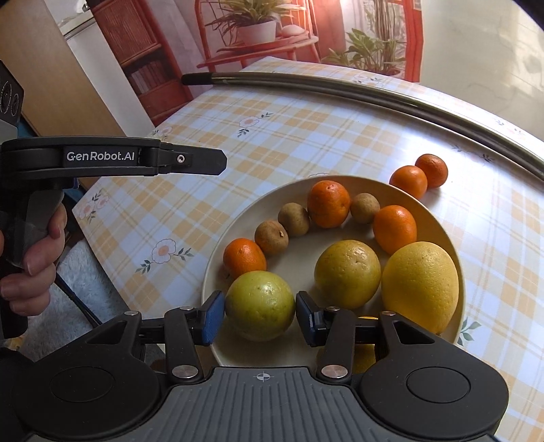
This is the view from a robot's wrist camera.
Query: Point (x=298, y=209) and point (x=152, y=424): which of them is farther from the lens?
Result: The farther one is point (x=298, y=209).
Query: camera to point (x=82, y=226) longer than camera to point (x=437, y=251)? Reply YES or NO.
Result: YES
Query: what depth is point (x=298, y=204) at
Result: It's roughly 21.0 cm from the lens.
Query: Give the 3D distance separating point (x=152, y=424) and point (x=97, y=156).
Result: Looks like 10.3 cm.
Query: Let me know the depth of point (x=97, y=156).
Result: I'd say 9.1 cm.
